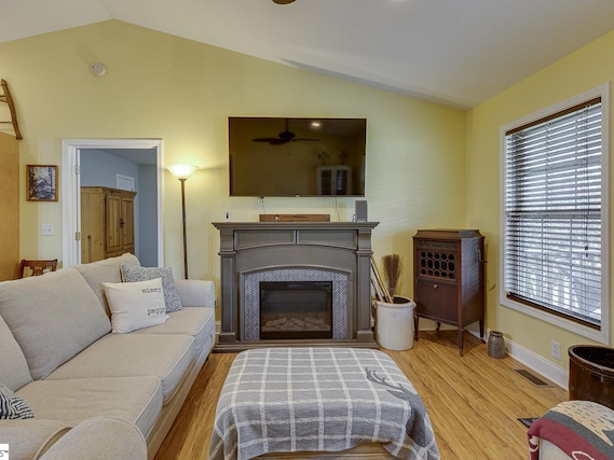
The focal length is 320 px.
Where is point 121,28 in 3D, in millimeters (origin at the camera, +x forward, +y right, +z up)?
(3274, -1928, 2098)

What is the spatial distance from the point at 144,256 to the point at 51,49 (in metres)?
4.10

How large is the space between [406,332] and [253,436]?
2.09m

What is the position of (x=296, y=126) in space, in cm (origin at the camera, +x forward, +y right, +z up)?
(321, -11, 105)

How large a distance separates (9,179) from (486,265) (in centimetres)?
485

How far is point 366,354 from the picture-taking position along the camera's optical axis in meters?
1.85

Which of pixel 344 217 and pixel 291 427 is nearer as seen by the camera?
pixel 291 427

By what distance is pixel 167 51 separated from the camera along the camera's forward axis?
331cm

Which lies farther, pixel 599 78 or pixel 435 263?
pixel 435 263

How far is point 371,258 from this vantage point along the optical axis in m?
3.25

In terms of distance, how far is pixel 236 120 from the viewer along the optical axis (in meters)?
3.20

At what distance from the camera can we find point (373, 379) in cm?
155

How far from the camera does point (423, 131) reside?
137 inches

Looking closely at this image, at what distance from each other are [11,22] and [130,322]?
3.18 m

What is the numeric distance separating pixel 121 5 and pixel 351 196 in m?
2.85

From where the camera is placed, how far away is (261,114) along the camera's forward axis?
3.37m

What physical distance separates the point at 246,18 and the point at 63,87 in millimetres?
2128

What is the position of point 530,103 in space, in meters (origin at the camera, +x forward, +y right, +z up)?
(2.66, 1.87, 1.06)

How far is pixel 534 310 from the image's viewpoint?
2.62 metres

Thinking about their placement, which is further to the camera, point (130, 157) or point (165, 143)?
point (130, 157)

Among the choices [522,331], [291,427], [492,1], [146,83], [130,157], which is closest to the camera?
[291,427]

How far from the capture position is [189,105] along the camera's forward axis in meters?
3.33

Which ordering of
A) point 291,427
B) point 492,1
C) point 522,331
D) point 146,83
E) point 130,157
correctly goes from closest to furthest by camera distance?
point 291,427 → point 492,1 → point 522,331 → point 146,83 → point 130,157
